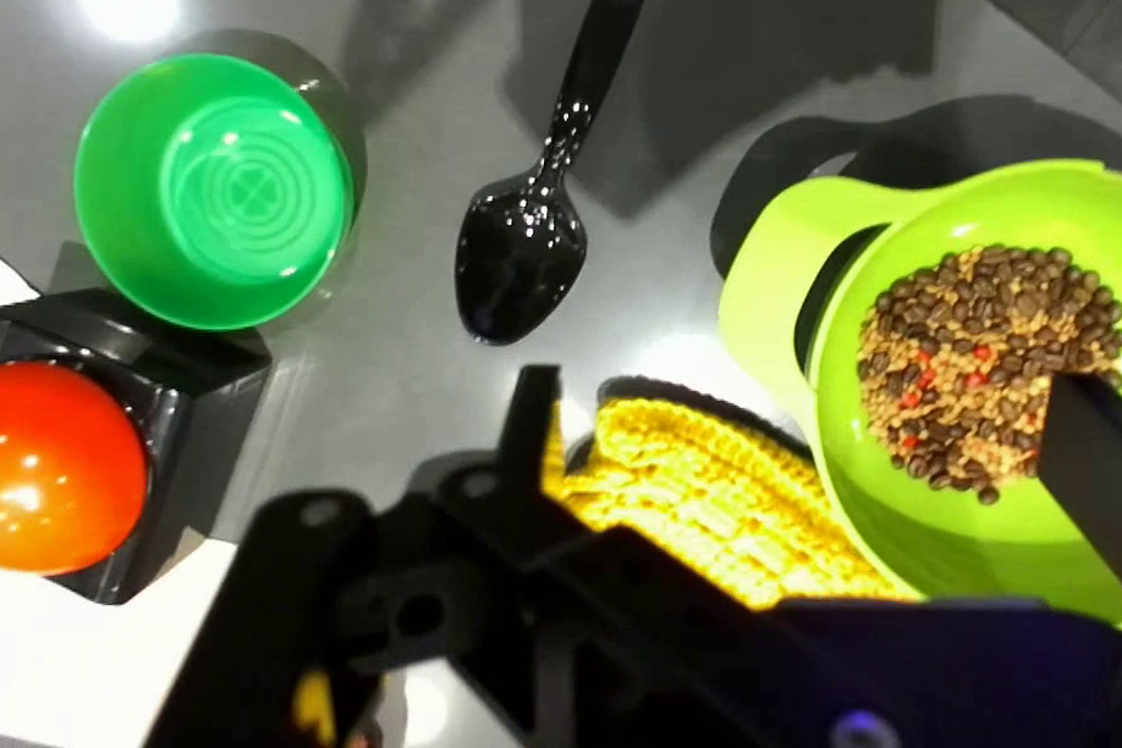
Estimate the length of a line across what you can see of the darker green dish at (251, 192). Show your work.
Actual size ≈ 12.1 cm
Edges: (114, 287), (304, 97)
Size in the image = sqrt((304 - 114)^2 + (287 - 97)^2) = 269 px
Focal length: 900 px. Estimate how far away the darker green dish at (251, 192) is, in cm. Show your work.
Distance = focal length * actual size / size in the image = 900 * 12.1 / 269 = 40.5 cm
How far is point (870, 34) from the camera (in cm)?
41.6
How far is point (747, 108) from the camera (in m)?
0.42
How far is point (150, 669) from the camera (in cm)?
47.3
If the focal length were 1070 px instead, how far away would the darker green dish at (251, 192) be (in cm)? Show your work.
Distance = focal length * actual size / size in the image = 1070 * 12.1 / 269 = 48.1 cm
